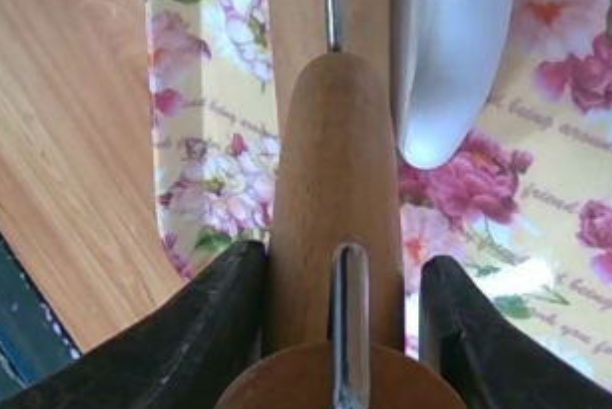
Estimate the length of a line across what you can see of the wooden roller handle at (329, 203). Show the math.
Physical size ~ 2.0 cm
Edges: (276, 203), (397, 203)
Apparent size = 397 - 276 = 121 px
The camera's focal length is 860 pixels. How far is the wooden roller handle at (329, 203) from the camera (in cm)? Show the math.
Distance = focal length * physical size / apparent size = 860 * 2.0 / 121 = 14.2 cm
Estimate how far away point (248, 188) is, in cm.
29.8
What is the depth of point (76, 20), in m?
0.327
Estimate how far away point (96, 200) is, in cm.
36.6
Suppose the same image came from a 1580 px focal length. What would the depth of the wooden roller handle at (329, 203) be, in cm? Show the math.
Distance = focal length * physical size / apparent size = 1580 * 2.0 / 121 = 26.1 cm
